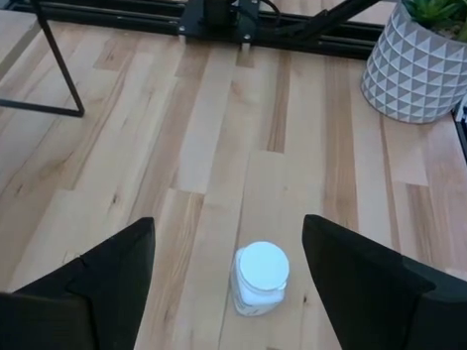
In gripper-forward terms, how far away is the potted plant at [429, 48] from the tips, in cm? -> 29.5 cm
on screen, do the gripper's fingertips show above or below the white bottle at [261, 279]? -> Above
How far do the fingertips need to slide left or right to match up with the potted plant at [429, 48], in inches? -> Right by 9.9 in
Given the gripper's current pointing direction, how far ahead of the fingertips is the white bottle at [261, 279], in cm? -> 11.0 cm
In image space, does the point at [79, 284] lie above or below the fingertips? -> Below
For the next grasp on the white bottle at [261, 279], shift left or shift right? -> Right
